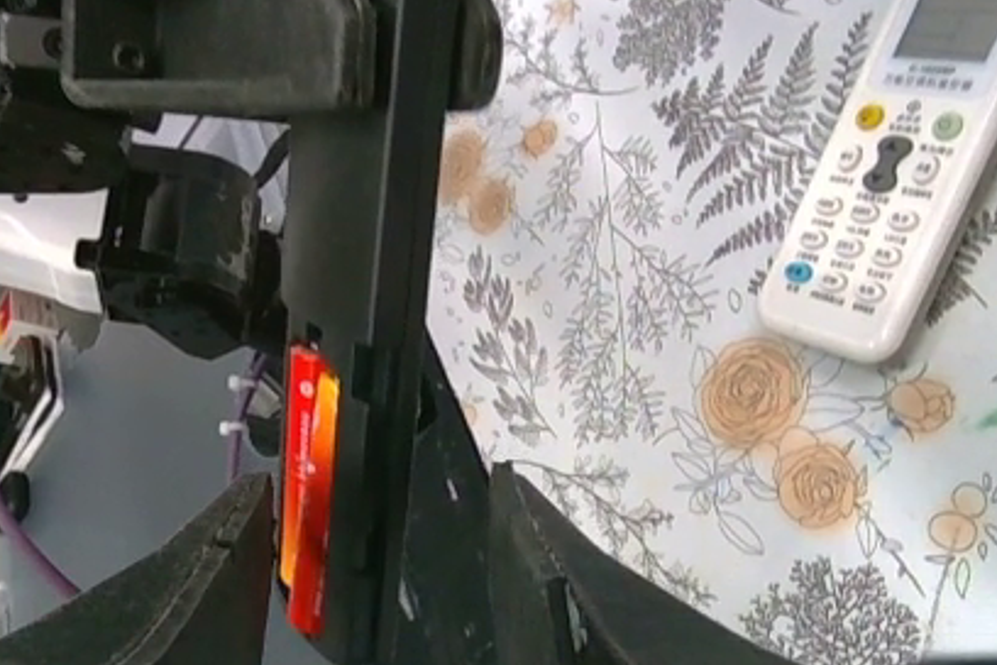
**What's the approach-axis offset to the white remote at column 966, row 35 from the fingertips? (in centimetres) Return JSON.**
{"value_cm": 17.7}

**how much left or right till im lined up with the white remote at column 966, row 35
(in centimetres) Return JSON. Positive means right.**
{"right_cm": 17.2}

